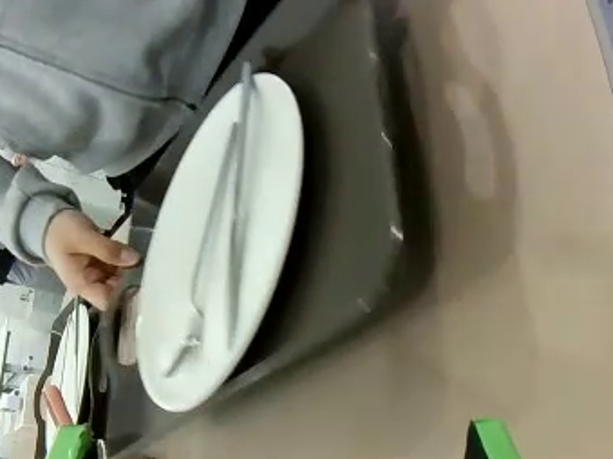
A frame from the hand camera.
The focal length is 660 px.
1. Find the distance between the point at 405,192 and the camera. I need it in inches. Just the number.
15.3
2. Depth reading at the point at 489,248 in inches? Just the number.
12.5
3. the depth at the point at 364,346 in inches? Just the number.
15.1
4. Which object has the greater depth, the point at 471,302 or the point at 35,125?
point at 35,125
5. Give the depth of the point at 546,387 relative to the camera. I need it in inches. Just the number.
10.4
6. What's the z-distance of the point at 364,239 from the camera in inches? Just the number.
14.5
